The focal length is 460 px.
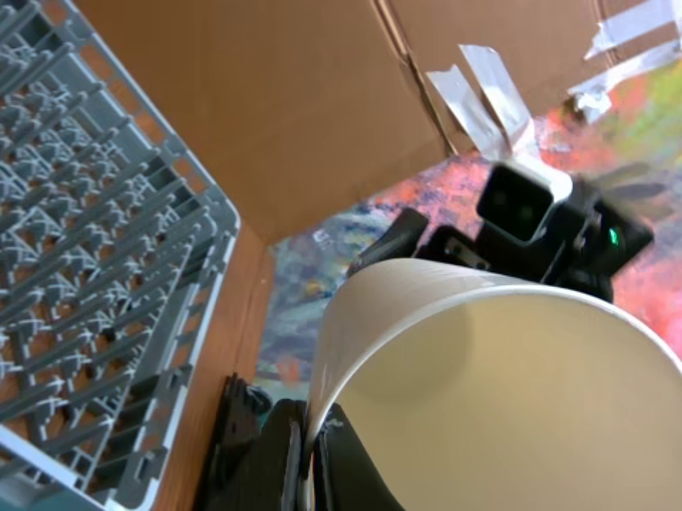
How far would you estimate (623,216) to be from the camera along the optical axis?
0.331 meters

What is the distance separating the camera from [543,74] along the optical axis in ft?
2.762

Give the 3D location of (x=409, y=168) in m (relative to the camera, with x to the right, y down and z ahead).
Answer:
(0.133, -0.171, 0.915)

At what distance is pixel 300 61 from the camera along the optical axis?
80.1 centimetres

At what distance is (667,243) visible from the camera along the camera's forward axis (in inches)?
43.87

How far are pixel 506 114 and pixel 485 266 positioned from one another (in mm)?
641

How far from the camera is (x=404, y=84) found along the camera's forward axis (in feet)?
2.733

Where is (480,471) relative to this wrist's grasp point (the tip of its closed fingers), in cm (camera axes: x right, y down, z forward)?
(4.5, 2.4, 3.1)

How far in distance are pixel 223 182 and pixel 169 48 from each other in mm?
255

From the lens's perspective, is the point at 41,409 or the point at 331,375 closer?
the point at 331,375

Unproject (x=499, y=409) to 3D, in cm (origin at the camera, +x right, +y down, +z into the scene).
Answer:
(4.3, 4.2, 13.0)

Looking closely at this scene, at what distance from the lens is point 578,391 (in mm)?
113

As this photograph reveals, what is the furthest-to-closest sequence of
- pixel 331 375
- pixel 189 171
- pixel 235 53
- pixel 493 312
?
pixel 235 53 > pixel 189 171 > pixel 493 312 > pixel 331 375

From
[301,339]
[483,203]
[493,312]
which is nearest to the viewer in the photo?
[493,312]

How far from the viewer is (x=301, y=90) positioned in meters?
0.824

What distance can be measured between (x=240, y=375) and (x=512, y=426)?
2.007 ft

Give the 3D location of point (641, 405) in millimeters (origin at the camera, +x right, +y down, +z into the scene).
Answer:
(61, 31, 98)

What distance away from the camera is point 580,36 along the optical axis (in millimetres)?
815

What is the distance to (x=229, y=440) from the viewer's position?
56.3 cm

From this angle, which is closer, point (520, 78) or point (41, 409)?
point (41, 409)

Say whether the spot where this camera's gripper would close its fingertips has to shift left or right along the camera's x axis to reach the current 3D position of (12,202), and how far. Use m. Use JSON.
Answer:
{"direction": "left", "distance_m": 0.328}

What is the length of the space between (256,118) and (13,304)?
0.587m

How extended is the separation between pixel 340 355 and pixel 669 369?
0.061m

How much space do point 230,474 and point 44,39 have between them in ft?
1.901

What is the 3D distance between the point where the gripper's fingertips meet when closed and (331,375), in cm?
1.6

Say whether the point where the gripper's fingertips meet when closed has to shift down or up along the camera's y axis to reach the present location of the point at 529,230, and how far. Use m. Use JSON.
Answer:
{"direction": "up", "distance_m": 0.049}

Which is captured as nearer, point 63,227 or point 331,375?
point 331,375
